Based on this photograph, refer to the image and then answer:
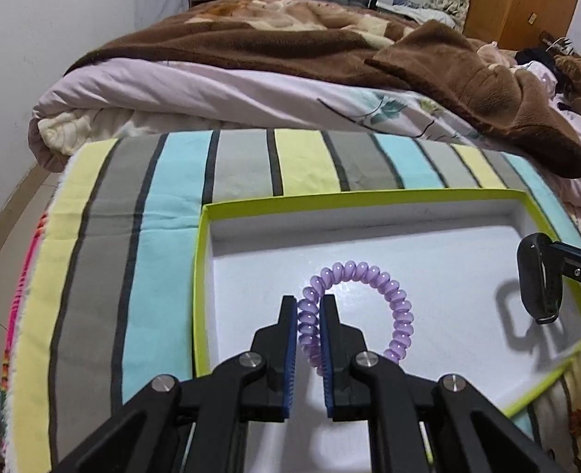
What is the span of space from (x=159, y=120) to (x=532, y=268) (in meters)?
0.502

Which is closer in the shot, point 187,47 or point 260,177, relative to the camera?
point 260,177

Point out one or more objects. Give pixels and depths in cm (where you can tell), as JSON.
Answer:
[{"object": "brown blanket", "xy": [311, 37], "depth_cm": 51.0}, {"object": "striped cloth", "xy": [163, 208], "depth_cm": 19.2}, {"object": "purple beaded bracelet", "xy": [380, 283]}, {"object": "wristband", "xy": [540, 283], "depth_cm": 12.8}]

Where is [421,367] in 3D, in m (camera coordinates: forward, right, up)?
(0.140, 0.075, -0.077)

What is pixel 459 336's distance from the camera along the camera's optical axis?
0.151m

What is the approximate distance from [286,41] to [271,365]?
61.4 centimetres

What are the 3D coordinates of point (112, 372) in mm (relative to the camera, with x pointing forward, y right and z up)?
(125, -102, -77)

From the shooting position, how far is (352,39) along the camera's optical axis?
0.539 meters

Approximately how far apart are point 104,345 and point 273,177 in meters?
0.167

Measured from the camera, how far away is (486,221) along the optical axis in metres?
0.212

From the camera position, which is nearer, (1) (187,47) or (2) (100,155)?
(2) (100,155)

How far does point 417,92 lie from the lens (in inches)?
17.34

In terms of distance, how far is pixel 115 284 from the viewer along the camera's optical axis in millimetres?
156

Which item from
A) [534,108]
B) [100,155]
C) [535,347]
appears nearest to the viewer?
[535,347]

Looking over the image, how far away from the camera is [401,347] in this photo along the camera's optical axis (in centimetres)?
11.8

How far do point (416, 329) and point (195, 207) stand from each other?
0.168 meters

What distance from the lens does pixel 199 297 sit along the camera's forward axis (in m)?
0.130

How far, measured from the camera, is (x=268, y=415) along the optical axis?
0.062 meters
